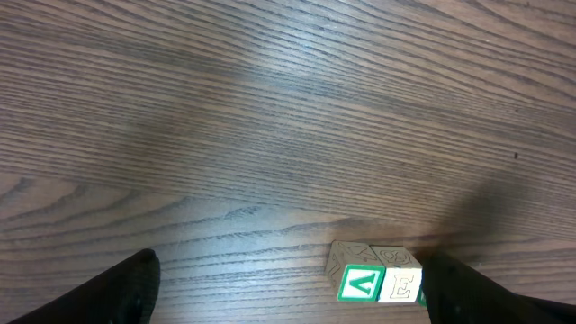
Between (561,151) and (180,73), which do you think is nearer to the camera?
(180,73)

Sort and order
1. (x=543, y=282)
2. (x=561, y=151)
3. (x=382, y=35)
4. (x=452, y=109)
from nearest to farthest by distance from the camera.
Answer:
(x=382, y=35) → (x=452, y=109) → (x=561, y=151) → (x=543, y=282)

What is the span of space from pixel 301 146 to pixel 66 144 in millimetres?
145

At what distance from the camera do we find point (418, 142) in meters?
0.213

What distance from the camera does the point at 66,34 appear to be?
15.9 centimetres

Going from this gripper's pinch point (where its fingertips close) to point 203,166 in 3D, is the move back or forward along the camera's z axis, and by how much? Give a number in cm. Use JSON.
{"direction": "forward", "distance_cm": 9.7}

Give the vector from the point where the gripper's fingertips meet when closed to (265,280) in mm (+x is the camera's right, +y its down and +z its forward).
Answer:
(-18, 57, 130)

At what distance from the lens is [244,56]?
178 millimetres

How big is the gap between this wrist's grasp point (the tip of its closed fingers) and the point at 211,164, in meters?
0.115

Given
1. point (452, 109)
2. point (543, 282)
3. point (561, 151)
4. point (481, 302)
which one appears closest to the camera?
point (481, 302)

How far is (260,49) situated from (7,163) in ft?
0.544

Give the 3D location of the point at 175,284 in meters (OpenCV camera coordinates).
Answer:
(-0.084, 0.090, 0.214)

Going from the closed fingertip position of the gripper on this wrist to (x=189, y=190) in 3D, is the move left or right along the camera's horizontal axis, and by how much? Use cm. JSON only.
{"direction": "left", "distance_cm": 6.6}

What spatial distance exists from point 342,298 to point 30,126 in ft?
0.736

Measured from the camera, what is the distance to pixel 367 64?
0.627 ft

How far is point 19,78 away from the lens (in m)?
0.162

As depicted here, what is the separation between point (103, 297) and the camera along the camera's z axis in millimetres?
68

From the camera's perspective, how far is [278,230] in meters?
0.215

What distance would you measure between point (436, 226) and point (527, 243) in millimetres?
99

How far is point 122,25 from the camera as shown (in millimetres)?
163

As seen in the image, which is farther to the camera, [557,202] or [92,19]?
[557,202]

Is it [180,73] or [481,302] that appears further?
[180,73]

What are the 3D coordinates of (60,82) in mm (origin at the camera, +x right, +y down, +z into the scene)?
(-131, -46, 165)

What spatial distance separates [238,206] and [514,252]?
249 millimetres

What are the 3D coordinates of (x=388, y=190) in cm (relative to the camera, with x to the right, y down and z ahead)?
(7.4, 2.1, 22.0)

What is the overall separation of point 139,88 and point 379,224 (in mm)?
192

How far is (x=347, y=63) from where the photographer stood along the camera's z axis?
18.9 cm
